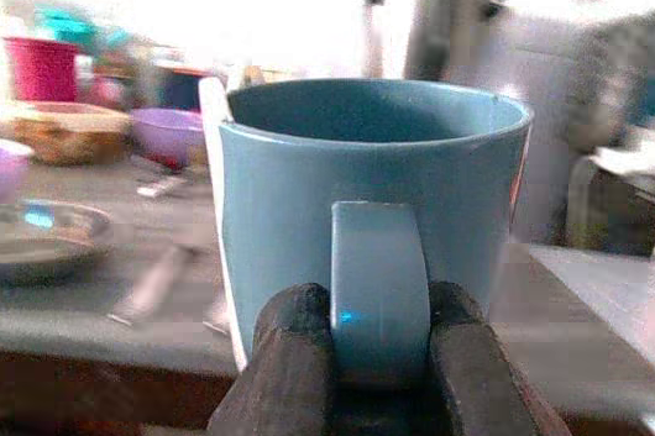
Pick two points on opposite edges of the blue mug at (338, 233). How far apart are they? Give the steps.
Real span: about 6.9 cm
Edges: (220, 233), (507, 233)
Span in pixels = 507 - 220 = 287 px
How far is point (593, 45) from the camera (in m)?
0.775
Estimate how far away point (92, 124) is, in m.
0.664
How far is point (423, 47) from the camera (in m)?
0.638
